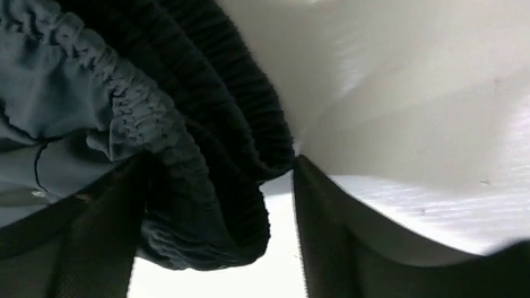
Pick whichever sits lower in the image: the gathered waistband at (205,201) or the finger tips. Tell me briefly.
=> The gathered waistband at (205,201) is lower in the image.
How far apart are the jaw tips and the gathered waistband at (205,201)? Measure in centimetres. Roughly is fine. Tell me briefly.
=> The gathered waistband at (205,201) lies roughly 2 centimetres from the fingertips.
